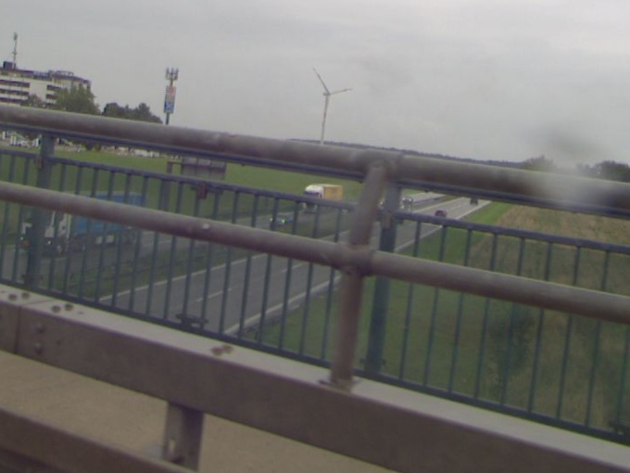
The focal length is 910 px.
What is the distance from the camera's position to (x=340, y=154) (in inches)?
98.6

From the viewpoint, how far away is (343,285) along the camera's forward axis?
511 centimetres

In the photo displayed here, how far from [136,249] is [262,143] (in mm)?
3120

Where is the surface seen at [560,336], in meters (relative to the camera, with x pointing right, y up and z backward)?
(1.18, -0.45, -4.66)

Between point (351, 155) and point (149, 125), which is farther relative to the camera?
point (149, 125)

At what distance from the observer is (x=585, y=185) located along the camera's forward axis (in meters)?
2.22

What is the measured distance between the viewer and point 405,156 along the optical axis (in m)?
2.42

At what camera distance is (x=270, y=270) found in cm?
528

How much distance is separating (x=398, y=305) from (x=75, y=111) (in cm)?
265

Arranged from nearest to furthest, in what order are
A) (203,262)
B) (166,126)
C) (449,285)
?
1. (166,126)
2. (449,285)
3. (203,262)

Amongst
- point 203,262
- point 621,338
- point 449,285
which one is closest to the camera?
point 621,338

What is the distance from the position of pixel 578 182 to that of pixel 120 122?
135 cm

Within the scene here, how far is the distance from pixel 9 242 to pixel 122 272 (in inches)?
39.6

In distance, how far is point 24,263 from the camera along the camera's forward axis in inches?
239

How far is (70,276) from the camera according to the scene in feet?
19.4

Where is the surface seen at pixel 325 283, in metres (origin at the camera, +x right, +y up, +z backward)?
(0.05, -0.25, -5.20)

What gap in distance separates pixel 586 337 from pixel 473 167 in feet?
8.30

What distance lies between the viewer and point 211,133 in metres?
2.66

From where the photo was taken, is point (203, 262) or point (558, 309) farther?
point (203, 262)

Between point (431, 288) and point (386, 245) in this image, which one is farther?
point (431, 288)

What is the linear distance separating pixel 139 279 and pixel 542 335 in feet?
8.01

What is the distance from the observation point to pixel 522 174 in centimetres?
227

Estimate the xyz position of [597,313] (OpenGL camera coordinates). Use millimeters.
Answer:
(1333, -340, -4583)
